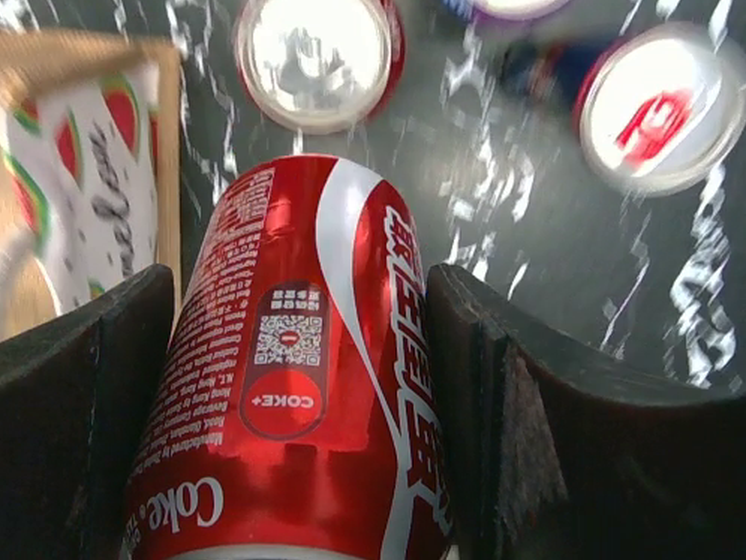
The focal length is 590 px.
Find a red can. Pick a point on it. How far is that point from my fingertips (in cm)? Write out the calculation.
Where the fingertips would meet: at (301, 275), depth ≈ 14.9 cm
Red can: at (291, 449), depth ≈ 8.7 cm
Ahead = object depth - fingertip depth = 8.7 - 14.9 = -6.2 cm
Right of the fingertips ≈ 0.2 cm
Down from the fingertips ≈ 1.9 cm
Distance = sqrt(ahead^2 + right^2 + down^2) = sqrt((-6.2)^2 + 0.2^2 + 1.9^2) = 6.5 cm
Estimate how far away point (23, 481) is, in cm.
6.8
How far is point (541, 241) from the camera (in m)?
0.343
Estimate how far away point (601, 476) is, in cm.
6.1
